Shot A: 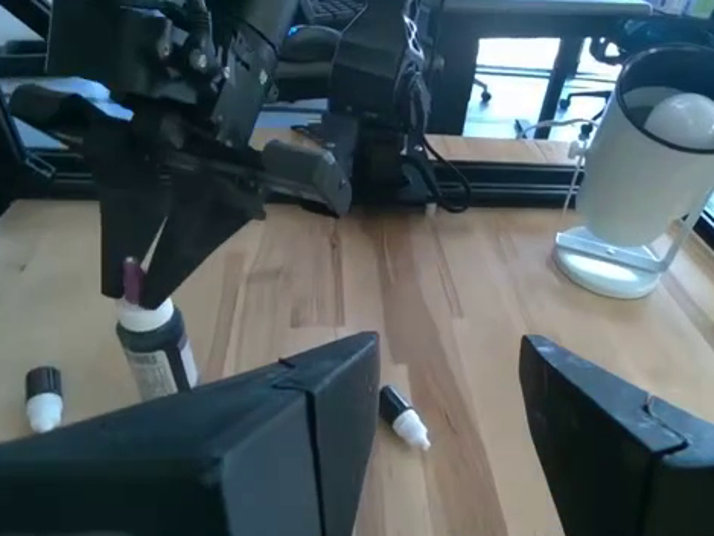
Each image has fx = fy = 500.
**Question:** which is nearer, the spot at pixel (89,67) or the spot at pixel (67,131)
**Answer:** The spot at pixel (89,67).

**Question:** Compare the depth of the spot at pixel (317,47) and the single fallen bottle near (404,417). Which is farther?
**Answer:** The spot at pixel (317,47).

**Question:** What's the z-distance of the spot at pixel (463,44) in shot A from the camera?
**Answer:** 794 mm.

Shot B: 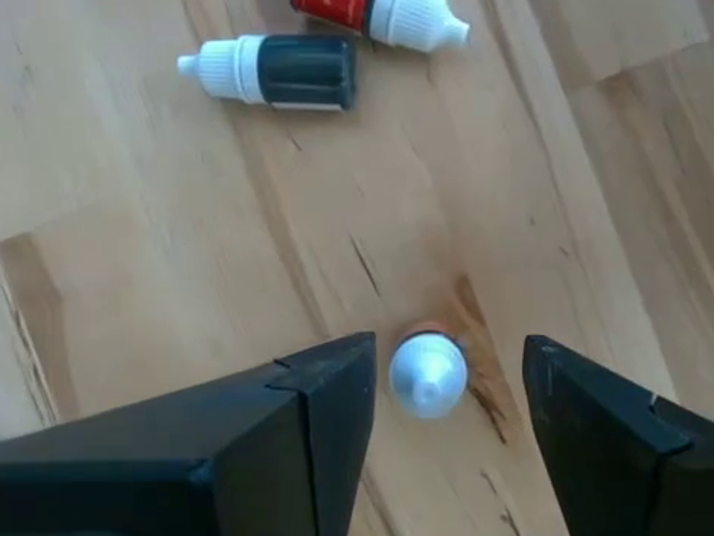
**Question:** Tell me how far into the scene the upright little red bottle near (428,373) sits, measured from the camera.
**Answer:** 116 mm.

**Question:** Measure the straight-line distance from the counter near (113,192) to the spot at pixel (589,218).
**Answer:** 137 mm.

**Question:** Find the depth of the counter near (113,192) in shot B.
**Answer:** 152 mm.

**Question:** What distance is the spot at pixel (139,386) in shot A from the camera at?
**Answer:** 318 mm.

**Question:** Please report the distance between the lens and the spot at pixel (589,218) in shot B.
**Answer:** 130 mm.

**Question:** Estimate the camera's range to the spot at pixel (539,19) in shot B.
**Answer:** 132 mm.

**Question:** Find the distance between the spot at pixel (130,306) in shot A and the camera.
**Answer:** 281 mm.

